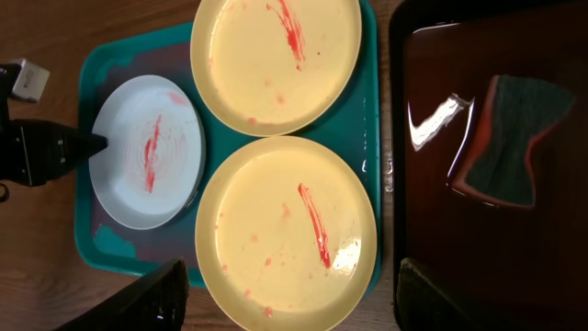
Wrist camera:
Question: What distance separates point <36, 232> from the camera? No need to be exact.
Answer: ~476 mm

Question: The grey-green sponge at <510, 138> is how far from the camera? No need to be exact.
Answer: ~235 mm

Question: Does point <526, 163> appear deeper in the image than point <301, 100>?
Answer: no

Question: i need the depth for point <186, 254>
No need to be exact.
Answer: ~355 mm

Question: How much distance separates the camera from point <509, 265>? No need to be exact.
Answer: ~231 mm

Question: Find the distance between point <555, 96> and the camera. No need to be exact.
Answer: ~224 mm

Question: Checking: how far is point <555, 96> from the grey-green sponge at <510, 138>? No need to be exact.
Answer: ~42 mm

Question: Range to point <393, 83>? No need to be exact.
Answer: ~265 mm

